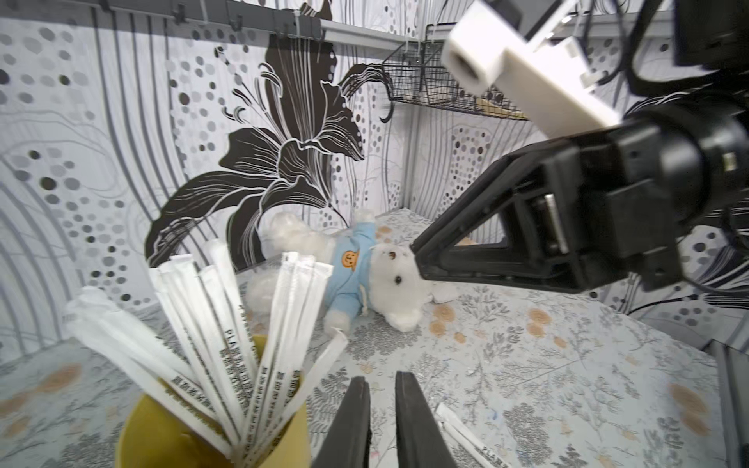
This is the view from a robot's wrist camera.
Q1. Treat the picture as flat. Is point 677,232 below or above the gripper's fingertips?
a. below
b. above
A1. b

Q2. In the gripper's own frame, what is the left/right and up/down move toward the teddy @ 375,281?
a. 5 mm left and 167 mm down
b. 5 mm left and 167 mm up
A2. a

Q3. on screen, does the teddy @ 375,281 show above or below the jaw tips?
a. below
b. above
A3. b

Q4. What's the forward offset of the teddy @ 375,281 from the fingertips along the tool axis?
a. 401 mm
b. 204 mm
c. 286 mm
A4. c

